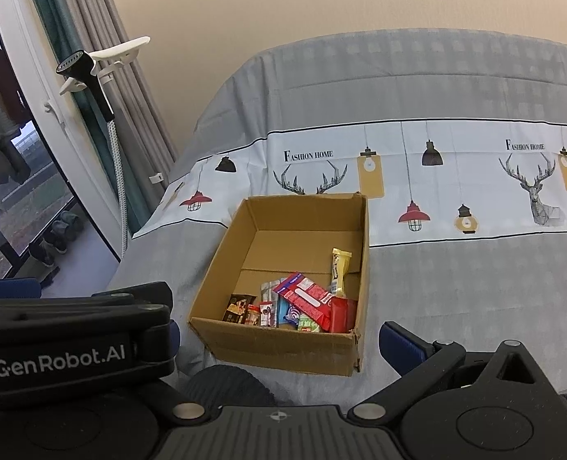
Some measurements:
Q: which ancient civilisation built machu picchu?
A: the inca built it in the 15th century.
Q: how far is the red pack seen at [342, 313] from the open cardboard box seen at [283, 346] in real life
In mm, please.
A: About 120 mm.
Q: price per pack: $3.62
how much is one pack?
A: $3.62
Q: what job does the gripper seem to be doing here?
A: packing or unpacking snack-like packets
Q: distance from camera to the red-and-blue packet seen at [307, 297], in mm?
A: About 546 mm.
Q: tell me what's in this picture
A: a black gripper is in front of an open cardboard box holding colourful packets, on a grey and white printed cover.
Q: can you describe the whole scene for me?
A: an open cardboard box with a bunch of colourful packets sits on a grey cover with a white band showing deer and hanging lamps. black gripper parts fill the bottom of the view, one with GenRobot.AI written on it. on the left there's a garment steamer-like head on a stand, with curtains and a glass door behind it.
